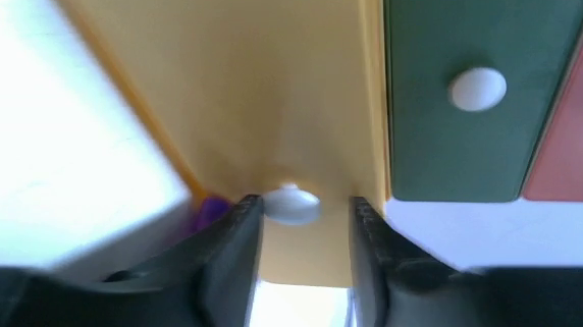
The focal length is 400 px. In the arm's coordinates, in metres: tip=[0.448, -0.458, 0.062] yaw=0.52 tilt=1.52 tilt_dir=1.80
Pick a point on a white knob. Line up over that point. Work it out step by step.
White knob: pixel (290, 206)
Going straight down, the gripper lands at: (304, 204)
Gap right in the picture ≈ -0.006 m
Gap up in the picture ≈ -0.002 m
Picture right, in the arm's axes = (cos(yaw), sin(yaw)) = (cos(0.52), sin(0.52)) = (0.868, 0.497)
Picture up, in the arm's axes = (-sin(yaw), cos(yaw)) = (-0.497, 0.868)
Move = gap right × picture right + gap up × picture up = -0.006 × (0.868, 0.497) + (-0.002) × (-0.497, 0.868) = (-0.004, -0.005) m
Goal = tip + move = (0.448, -0.458) + (-0.004, -0.005) = (0.444, -0.463) m
Distance to move = √((-0.004)² + (-0.005)²) = 0.006 m
Lined up before moving (within 0.02 m)? 0.006 < 0.02, so yes
